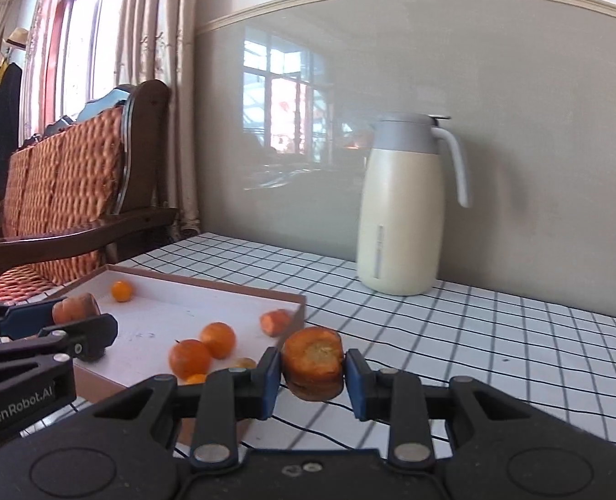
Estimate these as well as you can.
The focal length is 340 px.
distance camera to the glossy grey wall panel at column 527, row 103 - 17.6 inches
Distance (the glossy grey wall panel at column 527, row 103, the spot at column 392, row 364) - 18.7 inches
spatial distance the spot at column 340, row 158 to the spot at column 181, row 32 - 21.6 inches
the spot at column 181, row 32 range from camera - 27.7 inches
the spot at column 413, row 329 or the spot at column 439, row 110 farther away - The spot at column 439, row 110
